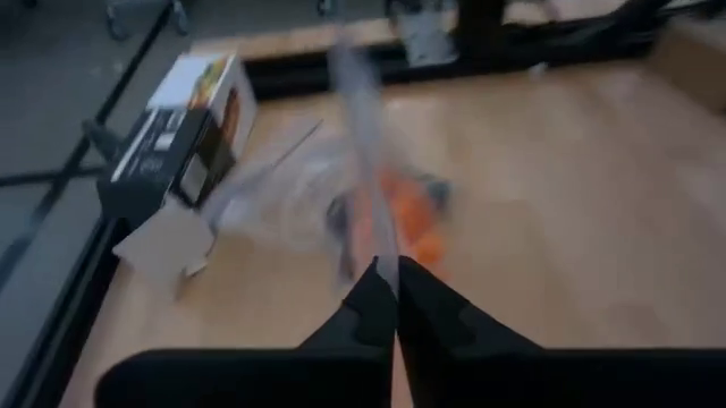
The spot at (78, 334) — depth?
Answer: It's 25.7 cm away.
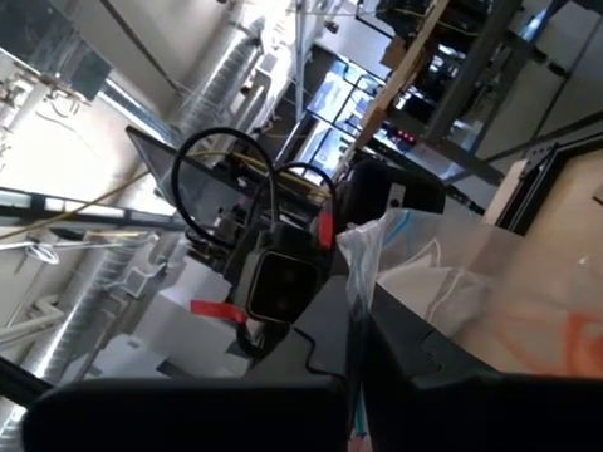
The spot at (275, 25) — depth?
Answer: It's 505.5 cm away.
